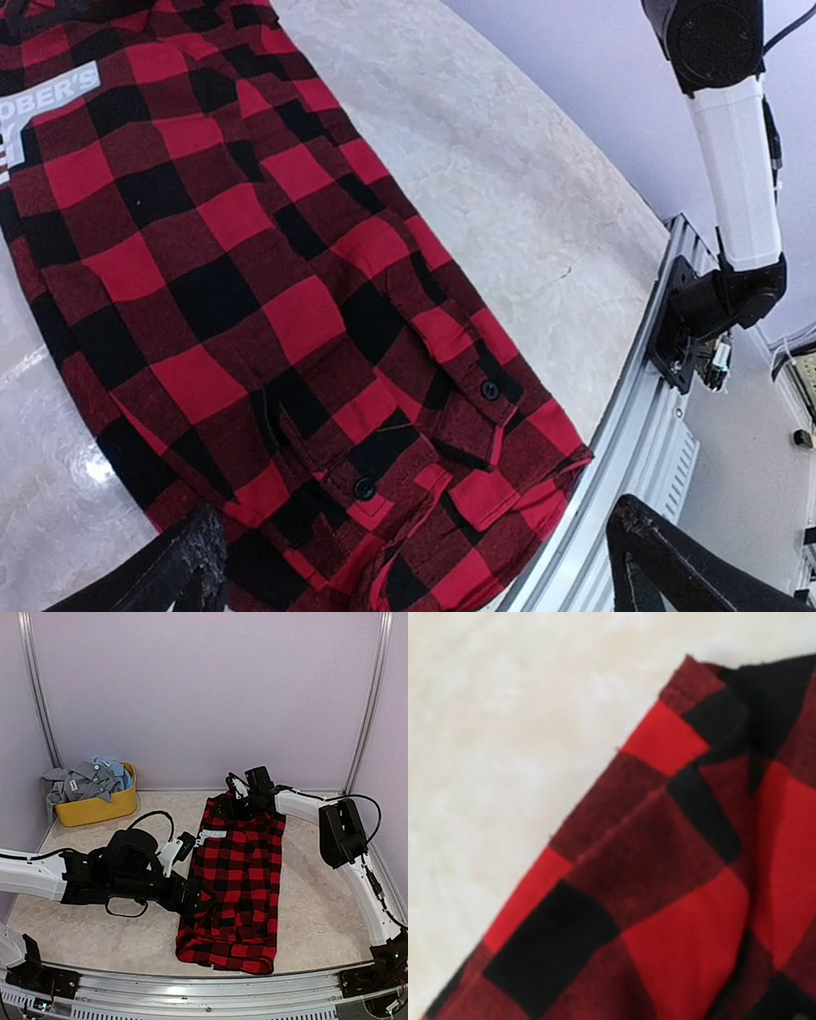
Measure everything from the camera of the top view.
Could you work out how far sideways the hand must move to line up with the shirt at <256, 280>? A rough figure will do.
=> 82 mm left.
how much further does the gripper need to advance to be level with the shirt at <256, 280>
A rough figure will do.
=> ~152 mm.
